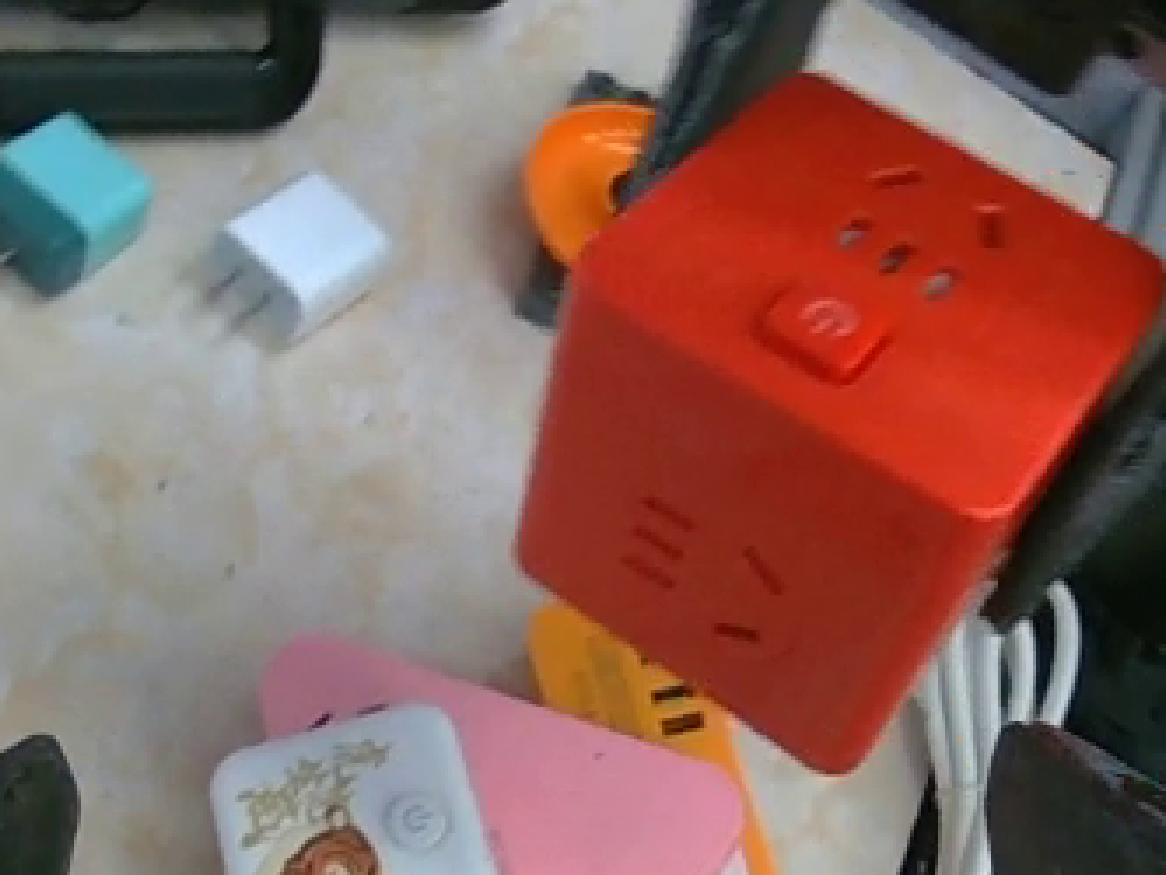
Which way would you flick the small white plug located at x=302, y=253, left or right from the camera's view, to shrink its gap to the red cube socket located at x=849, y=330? right
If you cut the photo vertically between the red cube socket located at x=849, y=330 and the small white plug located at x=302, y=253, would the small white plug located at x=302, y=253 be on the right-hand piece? no
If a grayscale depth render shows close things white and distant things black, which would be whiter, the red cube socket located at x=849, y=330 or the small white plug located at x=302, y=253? the red cube socket
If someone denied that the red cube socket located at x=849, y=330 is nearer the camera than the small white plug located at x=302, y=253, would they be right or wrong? wrong
